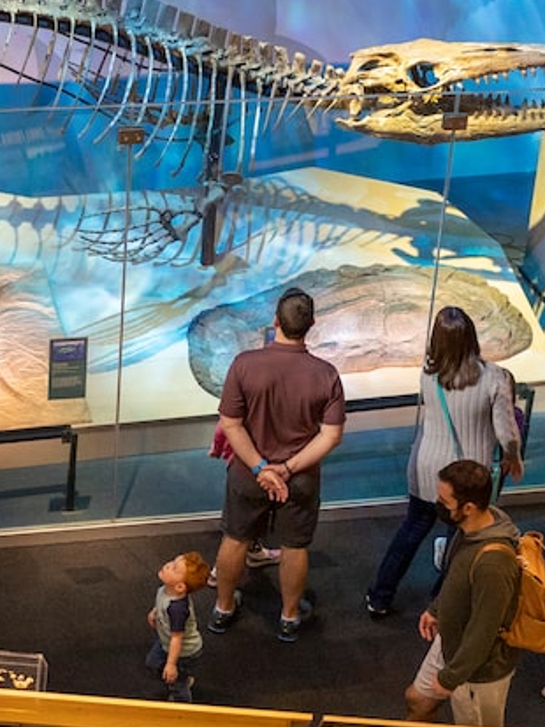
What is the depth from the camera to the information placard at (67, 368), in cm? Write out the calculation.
Edges: (68, 337), (66, 400)
True span across the view ≈ 26.9 cm
Apparent span = √((68 − 66)² + (400 − 337)²) = 63 px
Focal length ≈ 1650 px
Distance from the camera = focal length × true span ÷ apparent span = 1650 × 26.9 ÷ 63 = 704.5 cm
